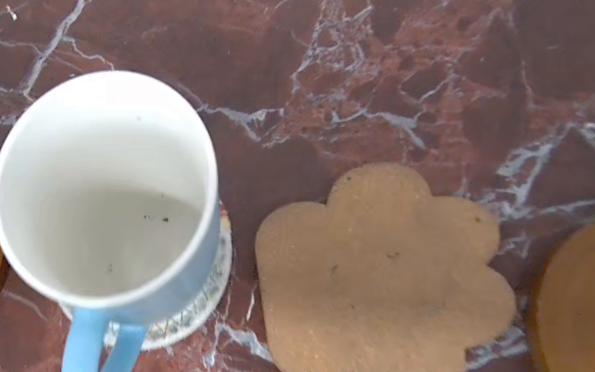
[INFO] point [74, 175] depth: 22.1 centimeters
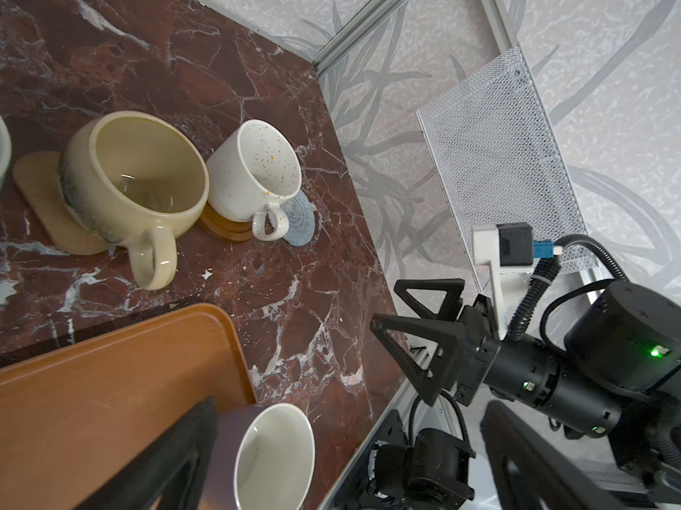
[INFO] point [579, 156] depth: 49.8 centimeters
